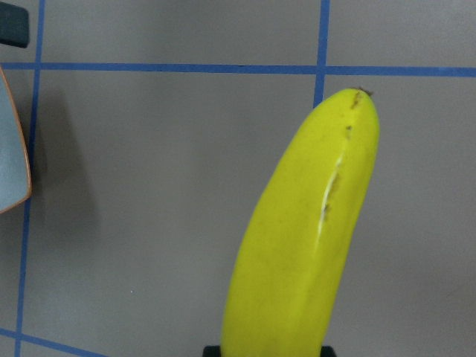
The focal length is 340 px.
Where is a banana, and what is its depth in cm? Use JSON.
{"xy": [290, 263], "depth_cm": 11.8}
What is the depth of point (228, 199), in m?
0.429
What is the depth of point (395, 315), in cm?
38.2
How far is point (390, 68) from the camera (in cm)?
38.1
